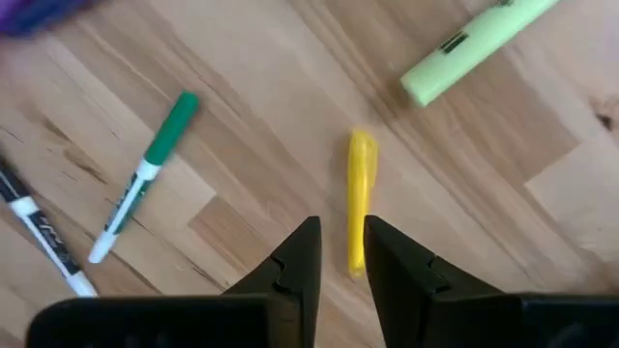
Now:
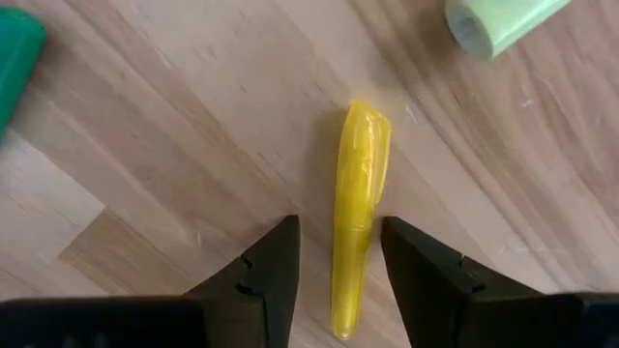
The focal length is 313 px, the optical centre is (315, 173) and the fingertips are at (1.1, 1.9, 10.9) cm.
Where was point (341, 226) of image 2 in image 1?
[352, 202]
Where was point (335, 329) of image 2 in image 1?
[350, 269]
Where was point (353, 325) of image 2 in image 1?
[359, 263]
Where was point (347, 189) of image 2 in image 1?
[353, 179]
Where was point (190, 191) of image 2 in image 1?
[264, 185]
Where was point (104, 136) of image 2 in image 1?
[220, 153]
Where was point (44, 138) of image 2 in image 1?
[188, 155]
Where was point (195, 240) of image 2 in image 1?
[266, 213]
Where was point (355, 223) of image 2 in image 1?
[359, 201]
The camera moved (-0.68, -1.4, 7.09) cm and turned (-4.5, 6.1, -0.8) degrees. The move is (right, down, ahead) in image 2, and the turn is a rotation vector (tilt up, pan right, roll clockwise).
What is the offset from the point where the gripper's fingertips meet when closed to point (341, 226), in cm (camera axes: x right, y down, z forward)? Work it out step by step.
In image 1: (352, 202)
Lens distortion: small
With the camera's turn undone = (352, 202) rotated by (4.5, -6.1, 0.8) degrees = (318, 177)
Shift in y = 177 − 226 = -49 px
Pixels from centre = 177 − 173 = 4 px
Depth = (focal length × move down − pixels from centre × move ahead) ÷ shift = (313 × (-1.4) − 4 × 7.09) ÷ (-49) = (-438.2 − 28.36) ÷ (-49) = -466.56 ÷ (-49) = 9.5 cm
Right of the camera = (x − centre x) × depth ÷ focal length = (341 − 315) × 9.5 ÷ 313 = 0.8 cm
Down from the camera = (y − centre y) × depth ÷ focal length = (226 − 173) × 9.5 ÷ 313 = 1.6 cm
Offset = (right, down, depth) − fingertips = (0.8, 1.6, 9.5) − (1.1, 1.9, 10.9) = (-0.3, -0.3, -1.4) cm
Between the fingers? yes
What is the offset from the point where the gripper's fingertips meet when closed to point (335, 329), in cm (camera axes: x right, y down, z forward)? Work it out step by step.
In image 1: (350, 269)
Lens distortion: small
With the camera's turn undone = (350, 269) rotated by (4.5, -6.1, 0.8) degrees = (315, 242)
Shift in y = 242 − 329 = -87 px
Pixels from centre = 242 − 173 = 69 px
Depth = (focal length × move down − pixels from centre × move ahead) ÷ shift = (313 × (-1.4) − 69 × 7.09) ÷ (-87) = (-438.2 − 489.21) ÷ (-87) = -927.41 ÷ (-87) = 10.7 cm
Right of the camera = (x − centre x) × depth ÷ focal length = (335 − 315) × 10.7 ÷ 313 = 0.7 cm
Down from the camera = (y − centre y) × depth ÷ focal length = (329 − 173) × 10.7 ÷ 313 = 5.3 cm
Offset = (right, down, depth) − fingertips = (0.7, 5.3, 10.7) − (1.1, 1.9, 10.9) = (-0.4, 3.4, -0.2) cm
Between the fingers? no
